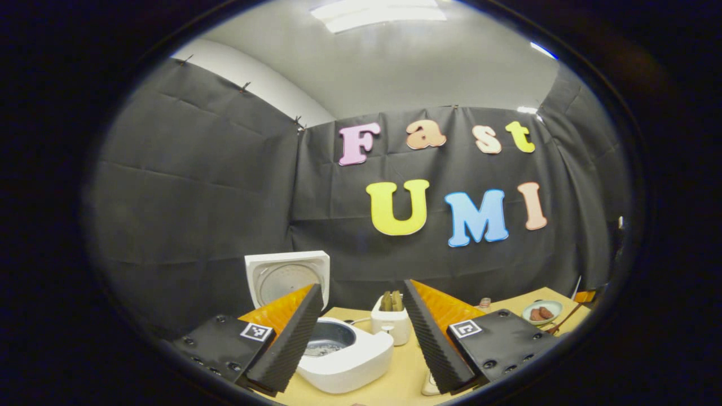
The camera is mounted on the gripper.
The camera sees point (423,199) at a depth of 903 mm.
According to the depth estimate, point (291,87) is 2034 mm from the camera.
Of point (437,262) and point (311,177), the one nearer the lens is point (437,262).
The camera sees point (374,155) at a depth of 1089 mm.
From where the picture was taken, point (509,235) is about 683 mm away.
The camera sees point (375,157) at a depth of 1081 mm.
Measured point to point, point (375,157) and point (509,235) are 935 mm apart.
